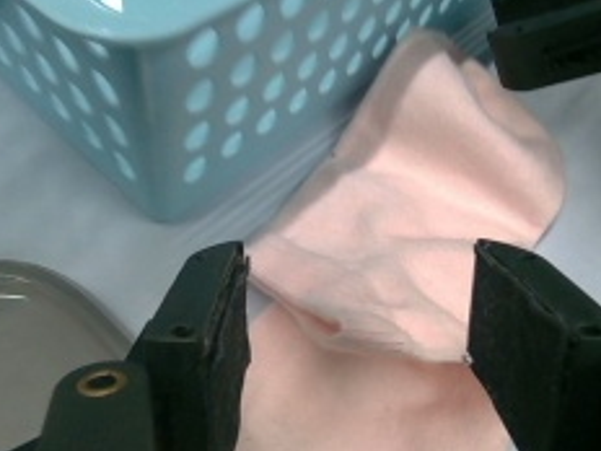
how far away is the sock @ <400, 294> from the camera in this shot
Reply in plain English.
171 mm.

how far away is the surface at <211, 346> from the camera in this shot
Reply in plain English.
74 mm.

how far away is the surface at <291, 255> from the camera in this shot
Reply in plain English.
176 mm.

how far away is the surface at <115, 343> from the camera in this shot
Reply in plain English.
155 mm.

how far away is the surface at <418, 45> from the camera in this shot
Reply in plain English.
205 mm.

how far away is the surface at <32, 283> from the camera in this shot
Reply in plain English.
160 mm.

Give the depth of the surface at <519, 68> relative to the camera. Reply in plain English.
About 197 mm from the camera.

